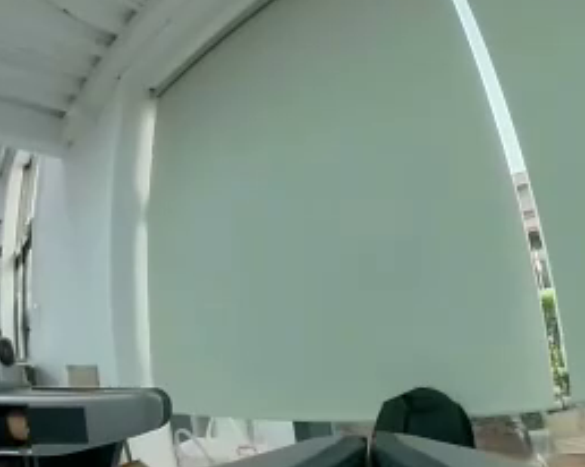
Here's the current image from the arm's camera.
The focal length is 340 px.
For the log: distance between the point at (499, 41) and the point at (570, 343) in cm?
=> 80.5
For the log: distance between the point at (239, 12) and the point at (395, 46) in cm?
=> 90.6
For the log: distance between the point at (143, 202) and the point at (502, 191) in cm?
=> 169.9
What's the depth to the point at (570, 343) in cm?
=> 55.5
